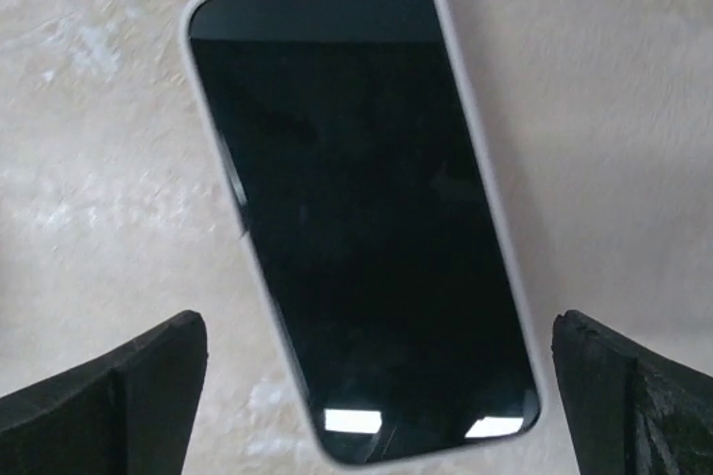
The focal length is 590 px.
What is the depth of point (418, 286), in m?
0.17
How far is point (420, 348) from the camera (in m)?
0.18
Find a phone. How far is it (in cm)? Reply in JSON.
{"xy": [363, 191], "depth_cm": 17.1}
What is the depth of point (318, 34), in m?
0.17
